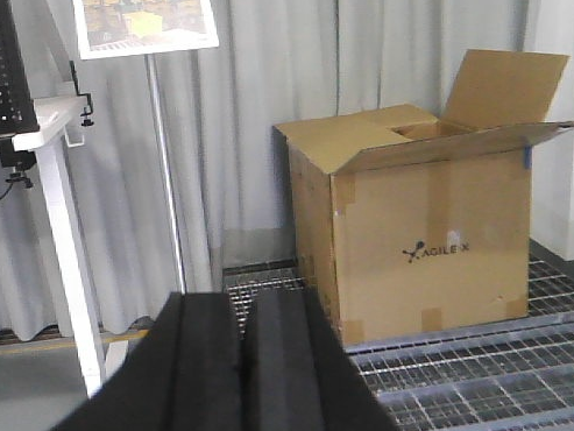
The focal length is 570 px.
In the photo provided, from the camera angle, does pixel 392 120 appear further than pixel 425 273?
Yes

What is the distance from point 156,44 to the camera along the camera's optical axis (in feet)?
3.929

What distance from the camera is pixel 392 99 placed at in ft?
6.509

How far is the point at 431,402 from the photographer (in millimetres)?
1375

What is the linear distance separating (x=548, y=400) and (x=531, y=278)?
45.7 cm

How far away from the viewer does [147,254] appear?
6.199 ft

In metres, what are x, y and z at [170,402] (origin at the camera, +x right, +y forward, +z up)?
(-0.016, 0.082, -0.026)

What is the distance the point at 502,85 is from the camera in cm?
156.1

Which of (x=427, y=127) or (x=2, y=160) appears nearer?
(x=2, y=160)

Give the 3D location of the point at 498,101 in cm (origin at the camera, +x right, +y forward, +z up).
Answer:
(55.5, 155.6, 30.1)

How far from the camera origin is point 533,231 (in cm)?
220.4

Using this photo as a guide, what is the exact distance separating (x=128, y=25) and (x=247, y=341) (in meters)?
1.226

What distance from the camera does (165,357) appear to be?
0.301ft

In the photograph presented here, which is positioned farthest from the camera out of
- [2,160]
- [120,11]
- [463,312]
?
[463,312]

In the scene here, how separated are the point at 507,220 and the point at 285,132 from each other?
70.3cm

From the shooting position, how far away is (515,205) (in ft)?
4.714

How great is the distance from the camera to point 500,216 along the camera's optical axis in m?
1.435

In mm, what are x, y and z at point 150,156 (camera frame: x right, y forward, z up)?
(-427, 1771, 184)

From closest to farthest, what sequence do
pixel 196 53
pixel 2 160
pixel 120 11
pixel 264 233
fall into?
pixel 2 160, pixel 120 11, pixel 196 53, pixel 264 233

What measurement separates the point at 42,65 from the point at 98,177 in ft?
1.246

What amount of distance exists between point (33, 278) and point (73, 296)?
569mm

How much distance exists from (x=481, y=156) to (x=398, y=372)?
0.552 m
